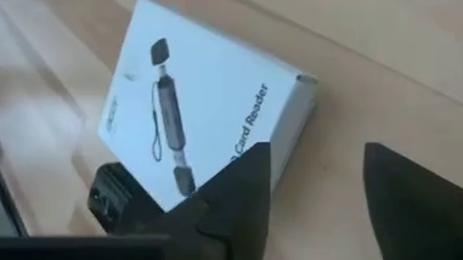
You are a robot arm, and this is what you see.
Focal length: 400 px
Seen from the camera, the box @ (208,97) lies at a depth of 0.168 meters.
Relative to my fingers, the box is on my left.
